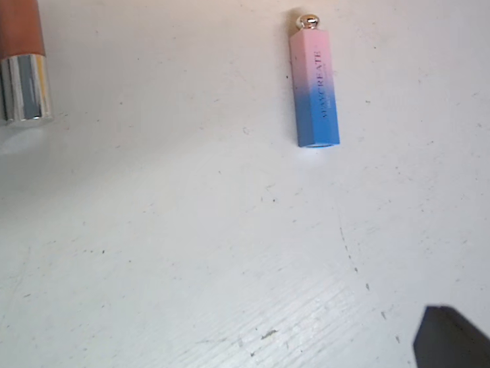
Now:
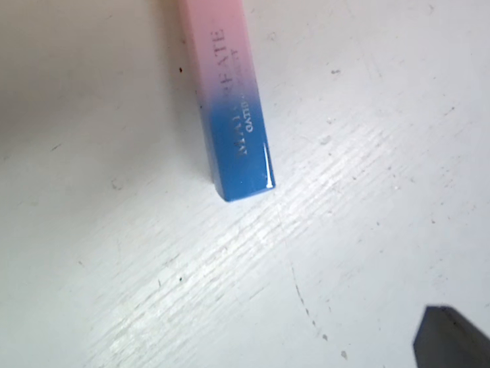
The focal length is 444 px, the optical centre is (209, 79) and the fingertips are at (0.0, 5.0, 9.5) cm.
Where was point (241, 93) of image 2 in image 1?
[326, 86]
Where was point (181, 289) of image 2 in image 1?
[272, 207]
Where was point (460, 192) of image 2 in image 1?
[438, 195]
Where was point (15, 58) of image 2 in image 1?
[206, 47]
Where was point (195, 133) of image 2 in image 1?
[290, 113]
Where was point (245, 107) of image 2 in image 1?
[328, 94]
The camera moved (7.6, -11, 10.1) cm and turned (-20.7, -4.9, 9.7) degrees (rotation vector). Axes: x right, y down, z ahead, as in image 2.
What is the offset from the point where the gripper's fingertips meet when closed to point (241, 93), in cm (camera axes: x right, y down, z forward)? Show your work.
Match in image 1: (326, 86)
Lens distortion: small
Corrected for the turn = (326, 86) rotated by (20.7, 4.9, -9.7) degrees = (363, -109)
Disparity in y = -109 - 93 = -202 px
Pixels from centre = -109 - 79 = -188 px
Depth = (focal length * move down - pixels from centre * move ahead) / disparity = (444 * (-11) - (-188) * 10.1) / (-202) = (-4884 - (-1898.8)) / (-202) = -2985.2 / (-202) = 14.8 cm
Right of the camera = (x - centre x) * depth / focal length = (241 - 209) * 14.8 / 444 = 1.1 cm
Down from the camera = (y - centre y) * depth / focal length = (93 - 79) * 14.8 / 444 = 0.5 cm
Offset = (right, down, depth) - fingertips = (1.1, 0.5, 14.8) - (0.0, 5.0, 9.5) = (1.1, -4.5, 5.3) cm
Would the fingertips close on that exact spot? no
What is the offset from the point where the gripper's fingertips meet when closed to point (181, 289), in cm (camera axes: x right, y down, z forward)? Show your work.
Match in image 1: (272, 207)
Lens distortion: small
Corrected for the turn = (272, 207) rotated by (20.7, 4.9, -9.7) degrees = (316, 29)
Disparity in y = 29 - 289 = -260 px
Pixels from centre = 29 - 79 = -50 px
Depth = (focal length * move down - pixels from centre * move ahead) / disparity = (444 * (-11) - (-50) * 10.1) / (-260) = (-4884 - (-505)) / (-260) = -4379 / (-260) = 16.8 cm
Right of the camera: about -1.1 cm
Down from the camera: about 7.4 cm
Offset = (right, down, depth) - fingertips = (-1.1, 7.4, 16.8) - (0.0, 5.0, 9.5) = (-1.1, 2.4, 7.3) cm
Would the fingertips close on that exact spot? no
